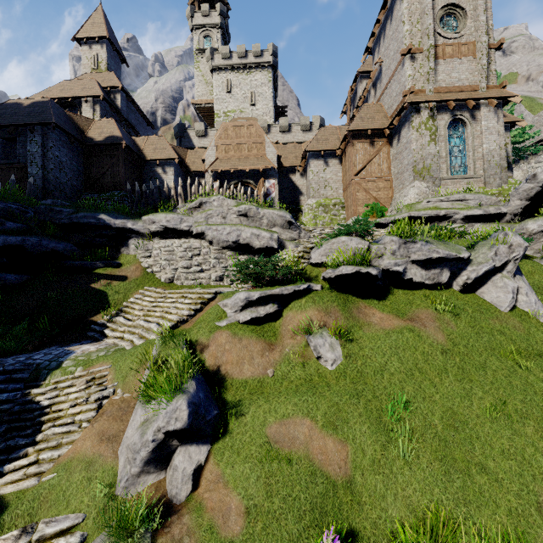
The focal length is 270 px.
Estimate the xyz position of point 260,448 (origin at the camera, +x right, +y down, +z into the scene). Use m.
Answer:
(-0.24, 3.97, 6.09)

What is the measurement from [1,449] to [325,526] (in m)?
7.60

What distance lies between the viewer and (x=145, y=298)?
519 inches

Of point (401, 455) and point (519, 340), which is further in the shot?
point (519, 340)

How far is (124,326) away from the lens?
38.2ft

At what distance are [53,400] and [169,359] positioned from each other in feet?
11.3

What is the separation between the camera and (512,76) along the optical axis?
246 feet

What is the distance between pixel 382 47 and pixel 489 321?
23.7 m

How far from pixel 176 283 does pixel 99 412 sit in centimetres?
854

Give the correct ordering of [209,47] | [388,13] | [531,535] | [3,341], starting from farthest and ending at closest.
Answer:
1. [209,47]
2. [388,13]
3. [3,341]
4. [531,535]

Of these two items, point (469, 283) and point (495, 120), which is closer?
point (469, 283)

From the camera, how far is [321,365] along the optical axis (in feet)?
25.7

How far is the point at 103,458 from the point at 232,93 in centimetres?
5127

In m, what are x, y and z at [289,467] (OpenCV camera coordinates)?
(0.39, 4.17, 5.79)

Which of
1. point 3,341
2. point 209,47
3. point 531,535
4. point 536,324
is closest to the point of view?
point 531,535

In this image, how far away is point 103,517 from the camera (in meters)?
5.20

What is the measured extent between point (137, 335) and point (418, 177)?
18.6 metres

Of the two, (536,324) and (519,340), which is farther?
(536,324)

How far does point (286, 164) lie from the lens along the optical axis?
2667cm

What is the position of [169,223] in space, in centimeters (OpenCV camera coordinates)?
(-580, -272, 1541)

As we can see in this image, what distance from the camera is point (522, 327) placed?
8.62 meters

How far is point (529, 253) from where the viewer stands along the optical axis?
13336 millimetres

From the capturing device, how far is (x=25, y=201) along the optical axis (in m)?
13.5
